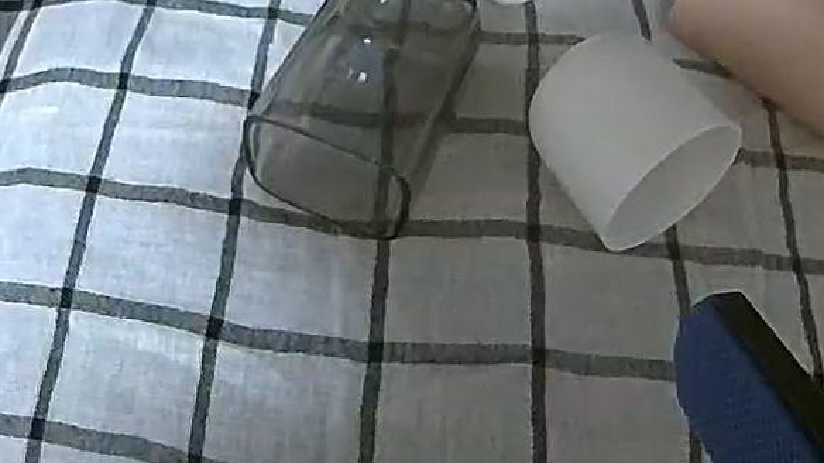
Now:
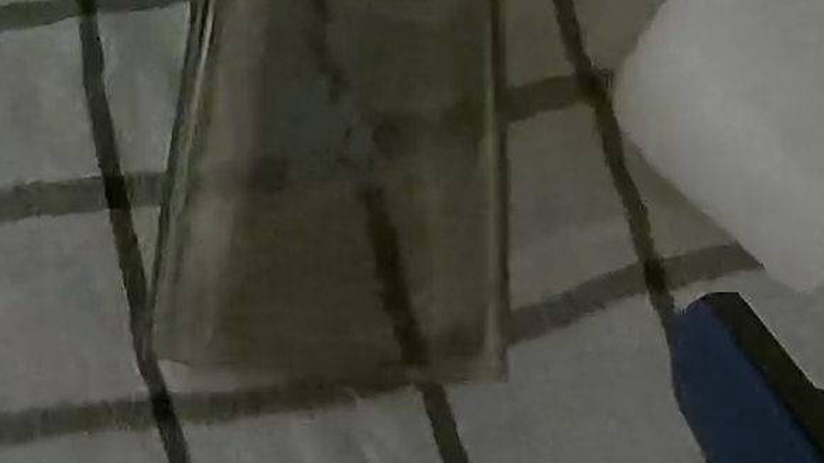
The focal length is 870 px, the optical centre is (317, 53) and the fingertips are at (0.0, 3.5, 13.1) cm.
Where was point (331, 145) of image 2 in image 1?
[369, 111]
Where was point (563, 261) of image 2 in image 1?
[478, 207]
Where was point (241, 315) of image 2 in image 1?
[293, 175]
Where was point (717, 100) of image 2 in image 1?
[583, 128]
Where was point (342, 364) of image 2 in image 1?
[338, 215]
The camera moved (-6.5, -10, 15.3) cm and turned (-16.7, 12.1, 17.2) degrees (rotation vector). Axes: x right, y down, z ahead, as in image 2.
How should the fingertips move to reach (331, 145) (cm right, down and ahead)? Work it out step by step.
Same point in image 1: (369, 111)
Lens distortion: small
Without the rotation = (369, 111) rotated by (16.7, -12.1, -17.2) degrees = (161, -134)
Shift in y = -134 − 145 = -279 px
Pixels from centre = -134 − 53 = -187 px
Depth = (focal length × move down − pixels from centre × move ahead) ÷ shift = (870 × (-10) − (-187) × 15.3) ÷ (-279) = (-8700 − (-2861.1)) ÷ (-279) = -5838.9 ÷ (-279) = 20.9 cm
Right of the camera = (x − centre x) × depth ÷ focal length = (331 − 317) × 20.9 ÷ 870 = 0.3 cm
Down from the camera = (y − centre y) × depth ÷ focal length = (145 − 53) × 20.9 ÷ 870 = 2.2 cm
From the fingertips = (right, down, depth) − fingertips = (0.3, 2.2, 20.9) − (0.0, 3.5, 13.1) = (0.3, -1.3, 7.8) cm
Between the fingers? no
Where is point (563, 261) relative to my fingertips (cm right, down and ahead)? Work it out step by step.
Same point in image 1: (478, 207)
Lens distortion: small
Without the rotation = (478, 207) rotated by (16.7, -12.1, -17.2) degrees = (293, -72)
Shift in y = -72 − 261 = -333 px
Pixels from centre = -72 − 53 = -125 px
Depth = (focal length × move down − pixels from centre × move ahead) ÷ shift = (870 × (-10) − (-125) × 15.3) ÷ (-333) = (-8700 − (-1912.5)) ÷ (-333) = -6787.5 ÷ (-333) = 20.4 cm
Right of the camera ≈ 6.1 cm
Down from the camera ≈ 5.1 cm
From the fingertips = (right, down, depth) − fingertips = (6.1, 5.1, 20.4) − (0.0, 3.5, 13.1) = (6.1, 1.6, 7.3) cm
Between the fingers? no
